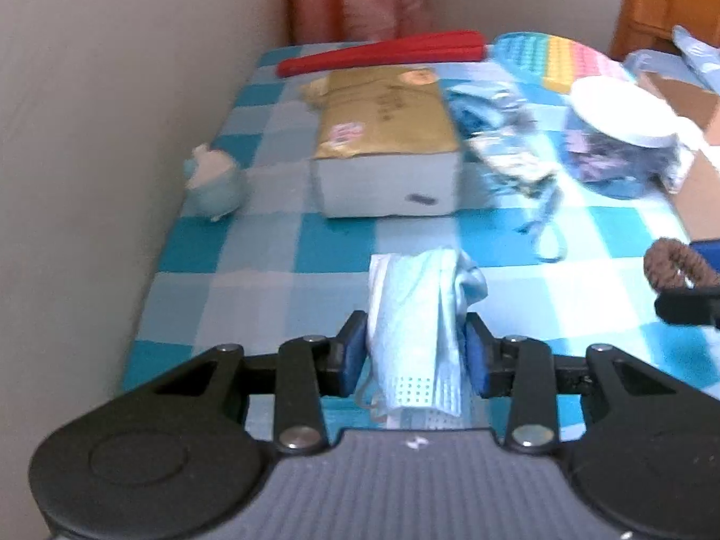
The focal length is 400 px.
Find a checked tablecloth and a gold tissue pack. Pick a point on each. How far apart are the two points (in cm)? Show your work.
Checked tablecloth: at (262, 253), depth ≈ 25.8 cm
Gold tissue pack: at (387, 136), depth ≈ 25.1 cm
Difference across the image ≈ 11.6 cm
Depth difference = 25.8 − 25.1 = 0.7 cm
Straight-line distance = √(difference across the image² + depth difference²) = √(11.6² + 0.7²) = 11.6 cm
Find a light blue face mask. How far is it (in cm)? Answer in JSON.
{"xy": [421, 322], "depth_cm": 12.6}
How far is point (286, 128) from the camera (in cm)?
36.4
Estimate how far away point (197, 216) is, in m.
0.281
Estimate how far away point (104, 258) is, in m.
0.184
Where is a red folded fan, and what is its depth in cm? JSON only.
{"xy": [384, 53], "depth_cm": 47.0}
